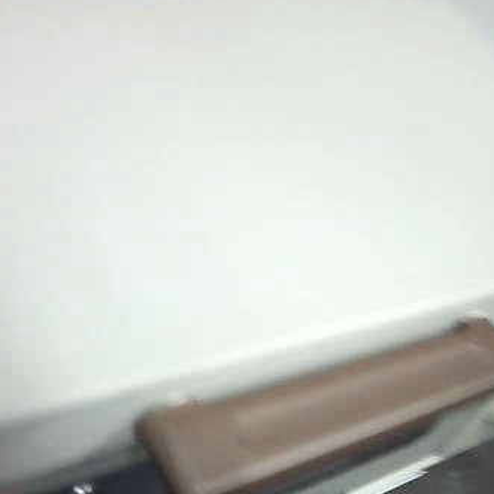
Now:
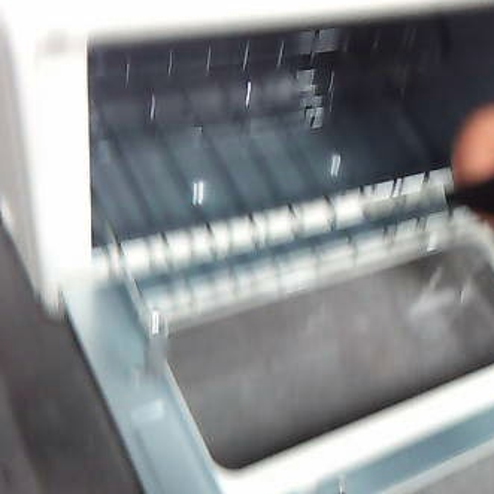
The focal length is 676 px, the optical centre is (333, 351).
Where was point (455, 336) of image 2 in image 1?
out of view
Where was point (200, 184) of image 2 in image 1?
hidden
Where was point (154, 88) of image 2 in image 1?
hidden
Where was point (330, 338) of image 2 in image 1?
out of view
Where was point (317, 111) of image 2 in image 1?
hidden
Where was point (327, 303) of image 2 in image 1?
out of view
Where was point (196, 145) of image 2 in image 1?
hidden
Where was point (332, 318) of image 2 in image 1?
out of view
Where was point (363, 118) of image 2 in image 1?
hidden
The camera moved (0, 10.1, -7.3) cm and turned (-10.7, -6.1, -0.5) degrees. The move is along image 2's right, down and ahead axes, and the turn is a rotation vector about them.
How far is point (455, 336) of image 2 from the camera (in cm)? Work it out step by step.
Same point in image 1: out of view, so can't triangulate
Depth by eye ≈ 45.8 cm
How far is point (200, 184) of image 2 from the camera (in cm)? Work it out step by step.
Same point in image 1: hidden, so can't triangulate
Depth by eye ≈ 43.4 cm
